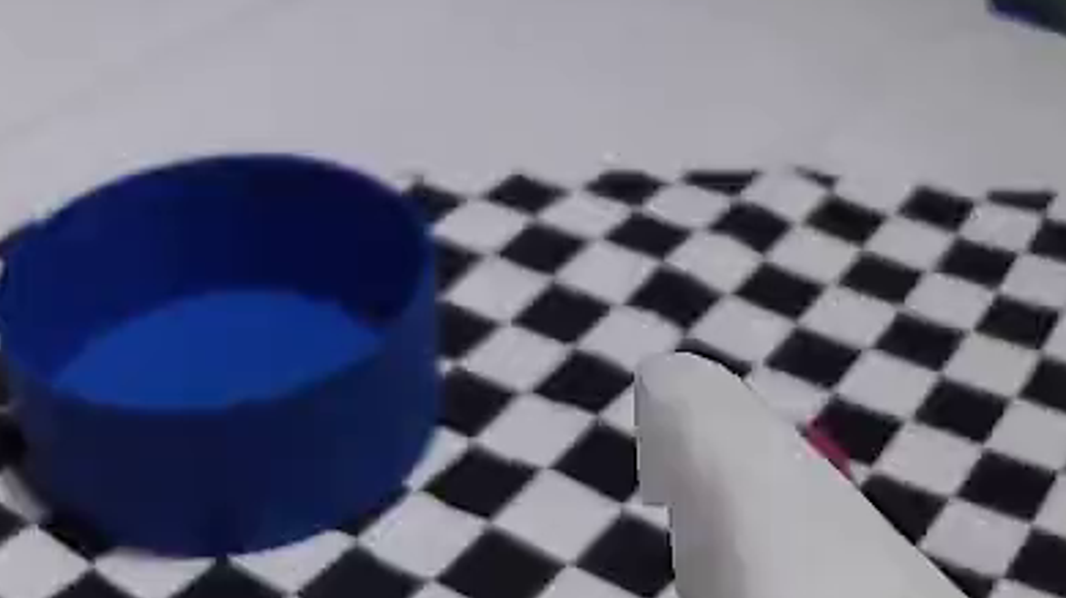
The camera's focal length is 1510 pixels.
The estimated width of the box at (220, 369) is 0.094 meters.
